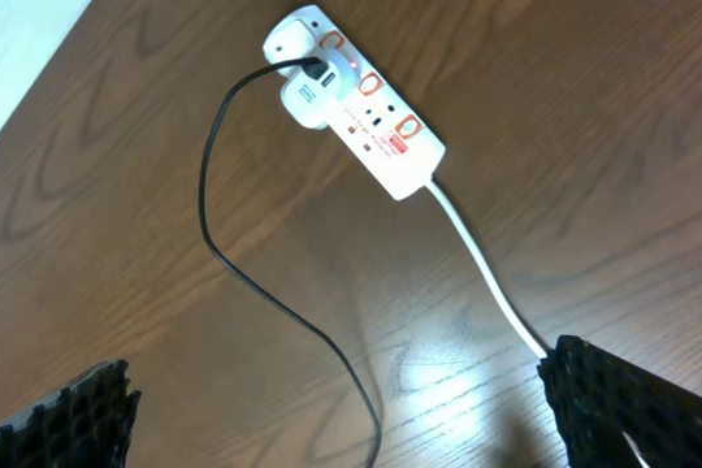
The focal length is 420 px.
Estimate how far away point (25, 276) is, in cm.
58.0
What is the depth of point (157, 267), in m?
0.513
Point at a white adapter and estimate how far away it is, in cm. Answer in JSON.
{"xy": [339, 95], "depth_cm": 37.0}
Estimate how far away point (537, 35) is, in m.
0.367
